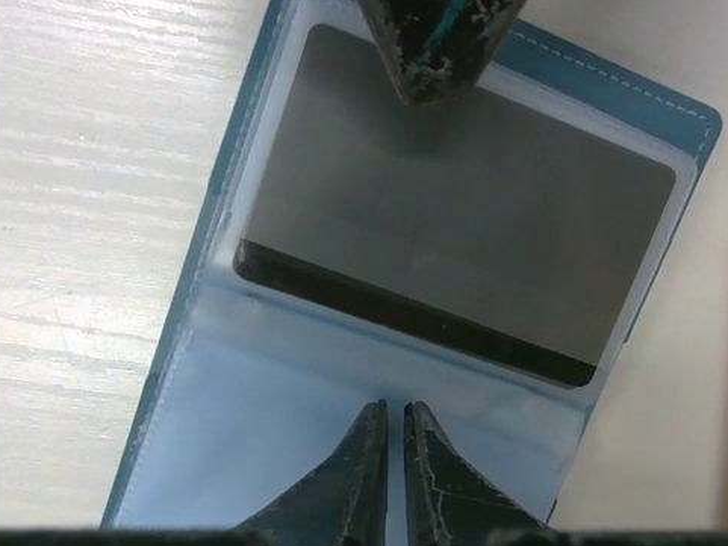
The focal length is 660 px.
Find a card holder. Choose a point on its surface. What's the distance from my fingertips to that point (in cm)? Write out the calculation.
Where the fingertips would meet: at (393, 413), depth ≈ 15.0 cm
Card holder: at (429, 247), depth ≈ 14.5 cm
Forward = object depth − fingertip depth = 14.5 − 15.0 = -0.5 cm
Right of the fingertips ≈ 0.8 cm
Down from the fingertips ≈ -3.7 cm
Distance = √(forward² + right² + down²) = √((-0.5)² + 0.8² + (-3.7)²) = 3.8 cm
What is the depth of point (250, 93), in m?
0.137
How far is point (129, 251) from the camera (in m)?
0.142
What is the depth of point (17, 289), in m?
0.140
